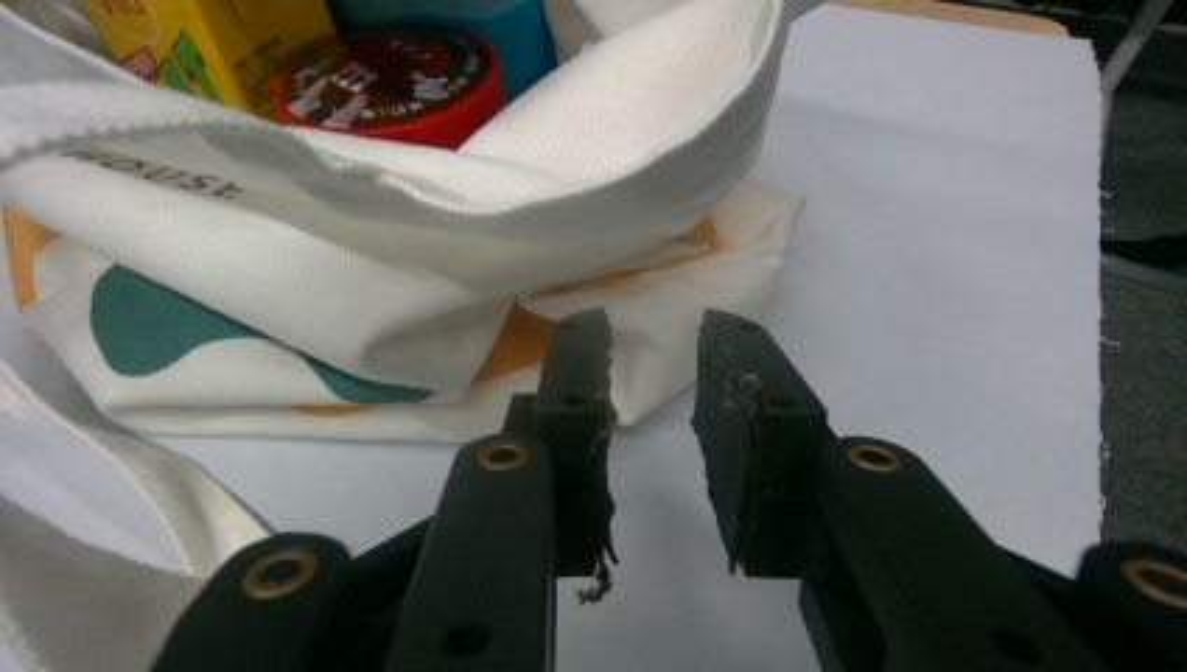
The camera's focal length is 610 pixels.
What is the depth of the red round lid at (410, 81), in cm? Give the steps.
Real size ~ 6.2 cm
Opposite edges: (295, 67), (506, 94)
Apparent size = sqrt((506 - 295)**2 + (94 - 67)**2) = 213 px
Distance from the camera = focal length * real size / apparent size = 610 * 6.2 / 213 = 17.8 cm
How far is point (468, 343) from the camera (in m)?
0.152
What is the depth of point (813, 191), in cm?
24.7
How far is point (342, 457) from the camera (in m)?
0.177
